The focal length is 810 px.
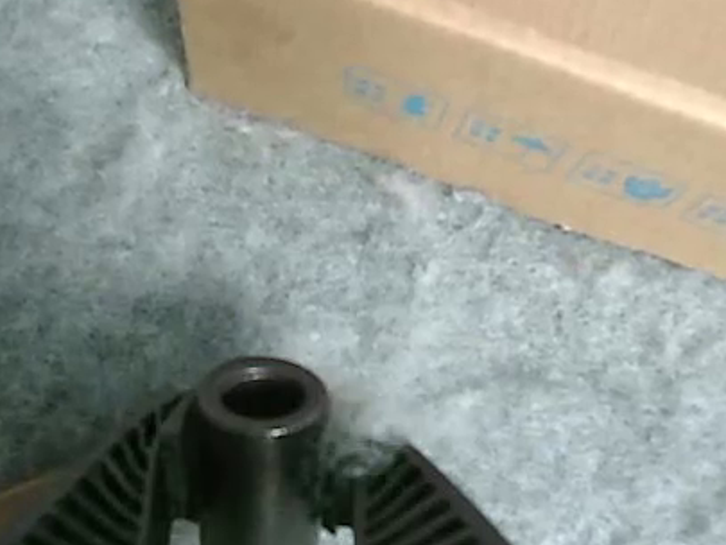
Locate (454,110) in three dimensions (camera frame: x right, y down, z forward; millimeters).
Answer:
(16, -29, 148)

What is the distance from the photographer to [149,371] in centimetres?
15.4

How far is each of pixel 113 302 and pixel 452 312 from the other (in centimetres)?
6.8

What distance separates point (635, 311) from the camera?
17.2 centimetres

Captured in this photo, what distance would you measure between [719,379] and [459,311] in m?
0.054

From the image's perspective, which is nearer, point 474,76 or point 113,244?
point 474,76

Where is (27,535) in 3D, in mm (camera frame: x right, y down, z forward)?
(-36, 28, 85)

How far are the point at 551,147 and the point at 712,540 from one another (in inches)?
3.22

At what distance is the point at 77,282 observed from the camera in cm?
15.7

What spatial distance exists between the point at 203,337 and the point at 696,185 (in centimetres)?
9.4

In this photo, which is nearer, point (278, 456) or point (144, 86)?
point (278, 456)

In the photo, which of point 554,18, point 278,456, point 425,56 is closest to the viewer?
point 278,456

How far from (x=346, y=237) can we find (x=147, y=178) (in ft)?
0.142

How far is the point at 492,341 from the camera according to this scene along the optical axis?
0.166 m

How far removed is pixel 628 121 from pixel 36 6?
126mm

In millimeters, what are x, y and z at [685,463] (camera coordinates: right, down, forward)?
(63, 37, 164)

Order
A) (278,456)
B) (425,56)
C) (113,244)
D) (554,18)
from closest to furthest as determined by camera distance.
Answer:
(278,456)
(425,56)
(113,244)
(554,18)

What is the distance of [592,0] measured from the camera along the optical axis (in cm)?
19.5

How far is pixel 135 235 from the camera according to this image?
16.1cm

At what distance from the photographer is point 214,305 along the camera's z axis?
15.9cm

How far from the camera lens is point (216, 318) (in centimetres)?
15.9

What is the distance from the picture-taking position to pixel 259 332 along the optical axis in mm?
159

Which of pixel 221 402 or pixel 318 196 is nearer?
pixel 221 402
